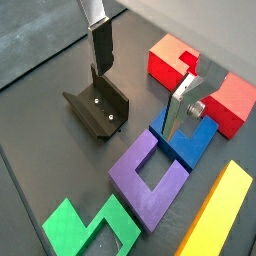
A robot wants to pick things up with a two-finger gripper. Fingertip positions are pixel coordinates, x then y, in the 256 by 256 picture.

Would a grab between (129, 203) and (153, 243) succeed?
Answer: No

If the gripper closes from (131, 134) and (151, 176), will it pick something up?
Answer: Yes

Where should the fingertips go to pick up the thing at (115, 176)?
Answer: [[154, 176], [178, 209]]

